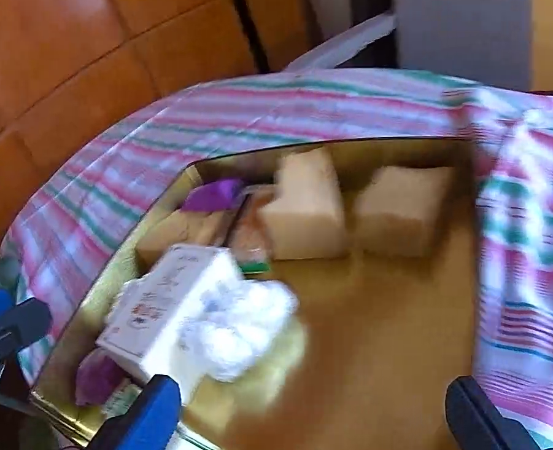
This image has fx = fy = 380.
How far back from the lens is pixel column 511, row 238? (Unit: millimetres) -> Roughly 233 millimetres.
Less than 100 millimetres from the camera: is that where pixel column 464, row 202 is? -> No
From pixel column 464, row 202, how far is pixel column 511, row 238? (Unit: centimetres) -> Close to 5 centimetres.
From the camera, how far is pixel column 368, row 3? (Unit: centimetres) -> About 99 centimetres.
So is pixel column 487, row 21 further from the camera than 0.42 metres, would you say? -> Yes
